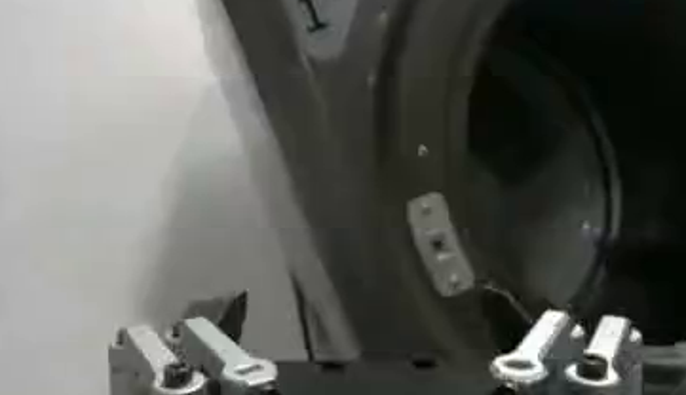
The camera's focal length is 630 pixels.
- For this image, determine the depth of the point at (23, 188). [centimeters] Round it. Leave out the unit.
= 125
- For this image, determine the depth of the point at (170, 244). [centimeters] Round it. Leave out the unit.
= 128
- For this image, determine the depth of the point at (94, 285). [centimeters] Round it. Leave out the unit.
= 126
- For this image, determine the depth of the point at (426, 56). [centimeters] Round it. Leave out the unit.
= 53
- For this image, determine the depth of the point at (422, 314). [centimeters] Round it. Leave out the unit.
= 51
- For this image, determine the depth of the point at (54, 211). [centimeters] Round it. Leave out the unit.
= 125
